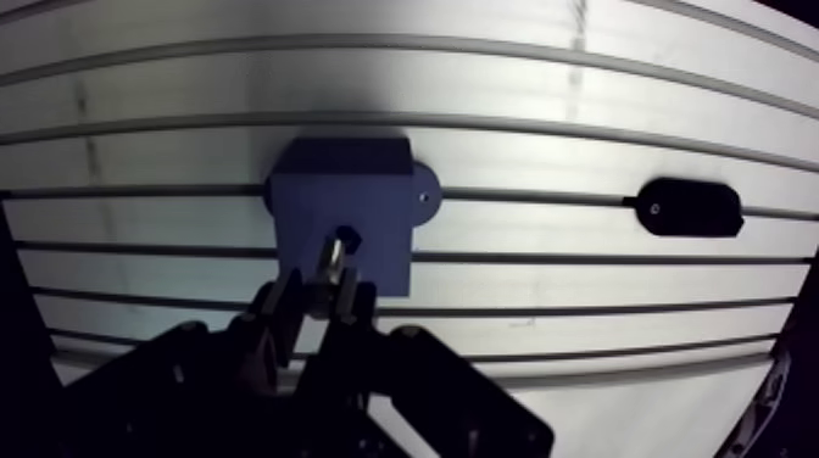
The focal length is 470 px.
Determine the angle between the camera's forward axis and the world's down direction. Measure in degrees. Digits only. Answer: 27
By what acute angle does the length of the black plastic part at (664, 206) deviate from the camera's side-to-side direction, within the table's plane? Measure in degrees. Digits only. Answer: 3
